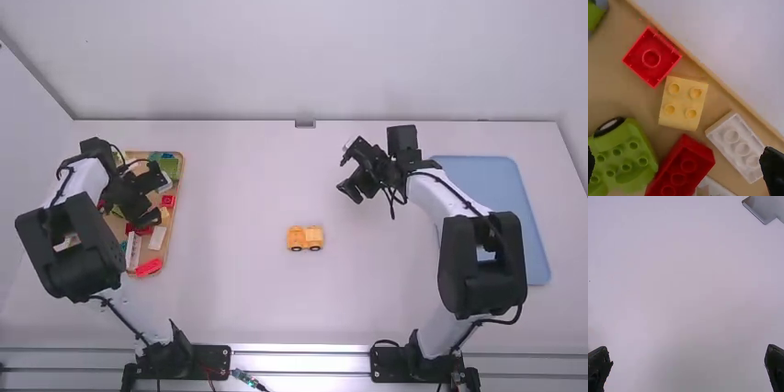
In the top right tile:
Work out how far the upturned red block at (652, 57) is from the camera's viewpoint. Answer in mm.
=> It's 125 mm away.
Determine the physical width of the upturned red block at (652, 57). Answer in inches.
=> Around 1.2 in across.
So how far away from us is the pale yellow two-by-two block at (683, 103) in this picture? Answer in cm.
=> The pale yellow two-by-two block at (683, 103) sits about 13.2 cm away.
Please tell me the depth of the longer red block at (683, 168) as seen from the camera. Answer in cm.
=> The longer red block at (683, 168) sits about 14.5 cm away.
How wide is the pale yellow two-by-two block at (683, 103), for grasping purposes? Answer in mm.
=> Somewhere near 32 mm.
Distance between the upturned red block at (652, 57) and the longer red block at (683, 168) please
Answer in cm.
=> roughly 9.4 cm
